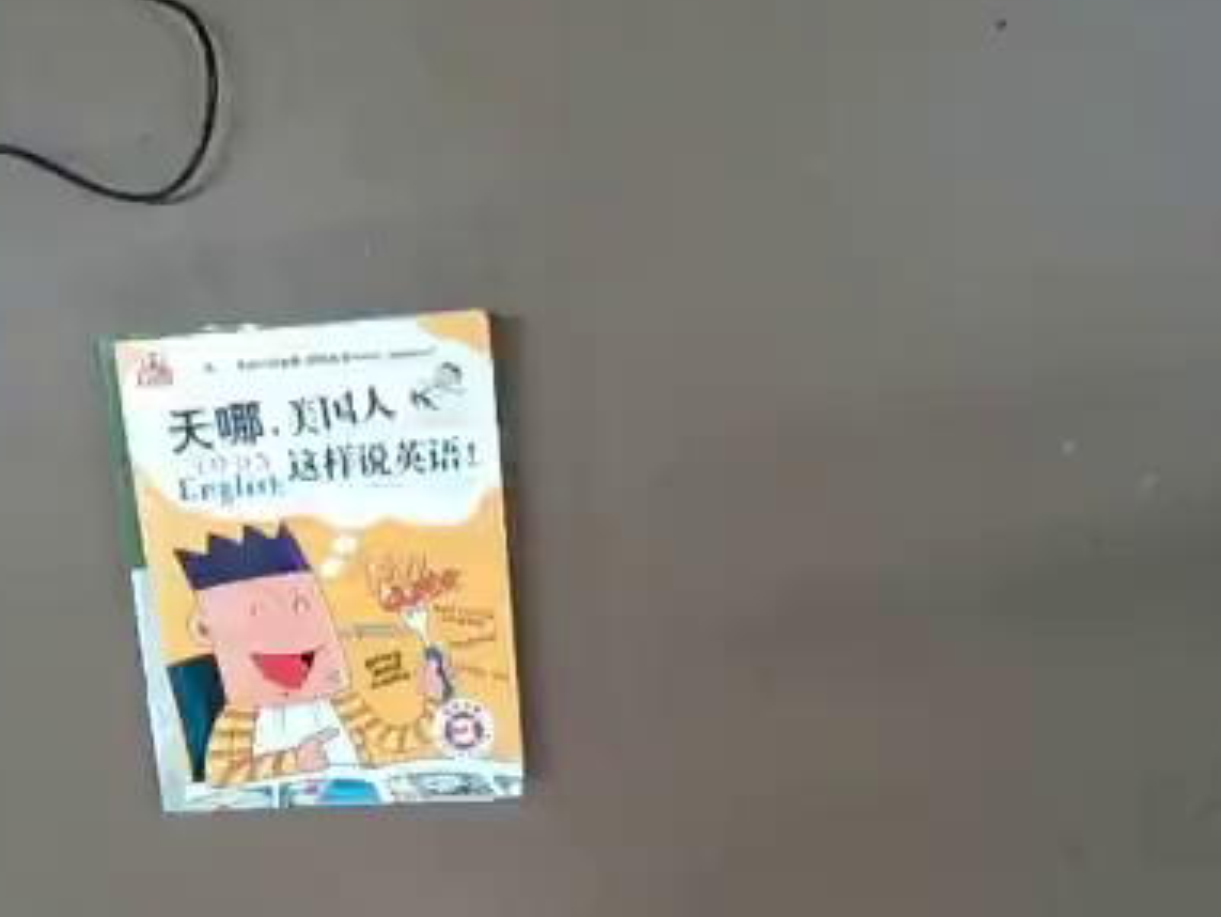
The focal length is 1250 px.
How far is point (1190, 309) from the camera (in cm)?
58.1
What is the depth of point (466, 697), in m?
0.610
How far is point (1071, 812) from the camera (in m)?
0.643
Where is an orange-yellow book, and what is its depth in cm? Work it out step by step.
Location: (322, 562)
Opposite edges: (301, 328), (337, 804)
Apparent size = √((337 − 301)² + (804 − 328)²) = 477 px
Real size ≈ 23.2 cm
Distance = focal length × real size / apparent size = 1250 × 23.2 / 477 = 60.8 cm
